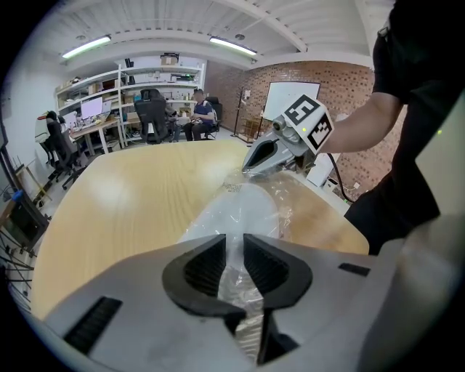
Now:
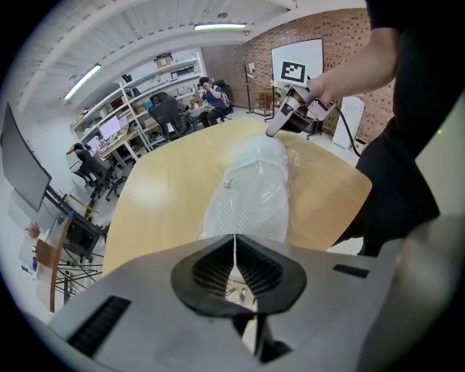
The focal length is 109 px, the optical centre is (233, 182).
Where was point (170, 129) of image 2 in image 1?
[150, 130]
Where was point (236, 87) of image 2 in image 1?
[227, 109]
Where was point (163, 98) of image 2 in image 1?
[153, 96]
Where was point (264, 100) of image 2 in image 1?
[249, 128]
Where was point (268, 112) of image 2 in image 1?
[251, 139]
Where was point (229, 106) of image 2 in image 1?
[217, 125]
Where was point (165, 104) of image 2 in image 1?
[153, 103]
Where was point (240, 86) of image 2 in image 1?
[231, 109]
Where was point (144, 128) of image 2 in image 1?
[125, 120]
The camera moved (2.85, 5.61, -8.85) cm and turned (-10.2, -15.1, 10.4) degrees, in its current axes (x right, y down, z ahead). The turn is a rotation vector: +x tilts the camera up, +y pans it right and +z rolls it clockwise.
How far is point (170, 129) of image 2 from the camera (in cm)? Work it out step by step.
Same point in image 1: (150, 130)
Lens distortion: too large to triangulate
Depth ≈ 166.1 cm
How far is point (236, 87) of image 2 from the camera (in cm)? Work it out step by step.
Same point in image 1: (227, 109)
Lens distortion: too large to triangulate
Depth ≈ 385.8 cm
